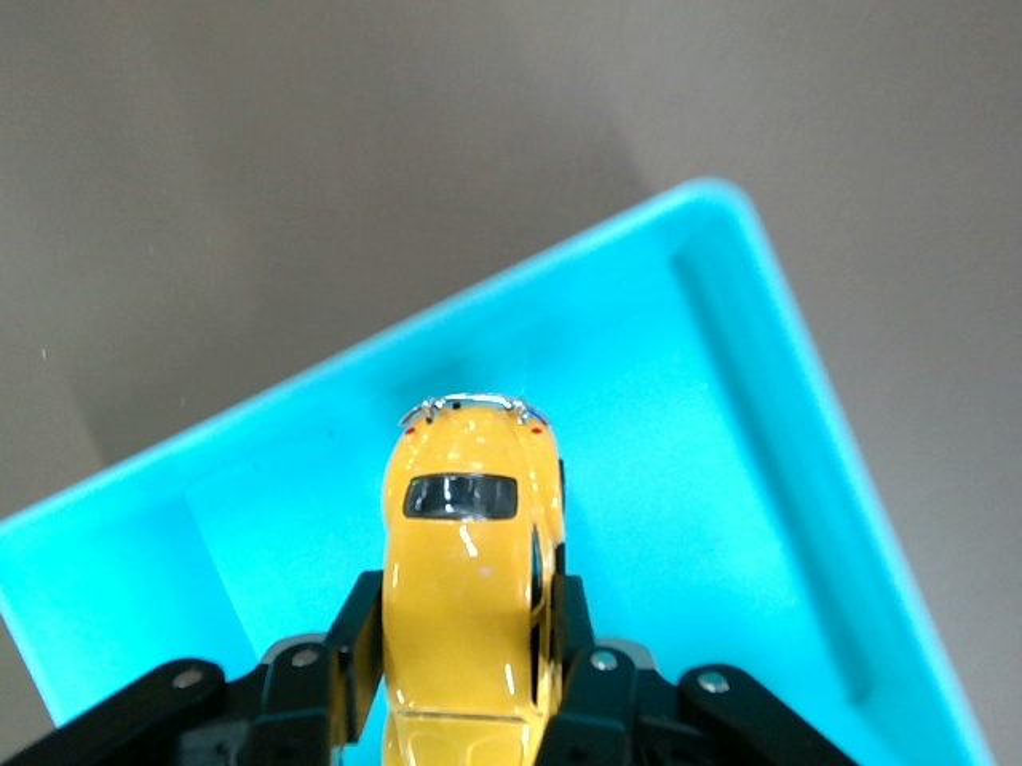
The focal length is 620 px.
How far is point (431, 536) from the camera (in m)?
0.14
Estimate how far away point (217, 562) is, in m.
0.35
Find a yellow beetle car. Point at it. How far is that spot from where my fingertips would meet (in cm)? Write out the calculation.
Where the fingertips would meet: pixel (474, 610), depth ≈ 16.4 cm
Yellow beetle car: pixel (473, 487), depth ≈ 14.5 cm
Ahead = object depth − fingertip depth = 14.5 − 16.4 = -1.9 cm
Right of the fingertips ≈ 0.1 cm
Down from the fingertips ≈ -3.6 cm
Total distance = √(ahead² + right² + down²) = √((-1.9)² + 0.1² + (-3.6)²) = 4.1 cm
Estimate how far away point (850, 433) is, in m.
0.27
